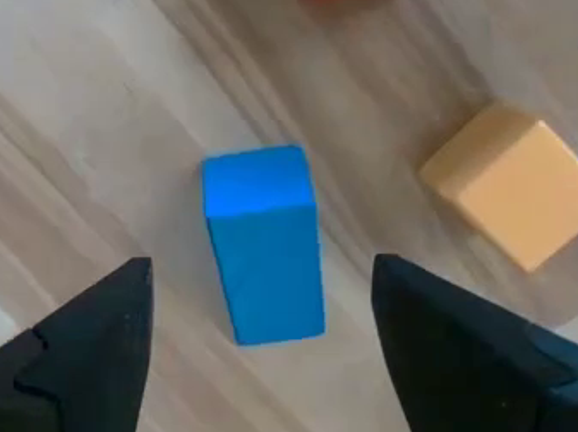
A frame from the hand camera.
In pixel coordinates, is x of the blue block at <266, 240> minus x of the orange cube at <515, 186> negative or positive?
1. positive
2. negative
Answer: 2.
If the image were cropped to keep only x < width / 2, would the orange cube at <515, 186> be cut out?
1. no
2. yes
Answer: 2.
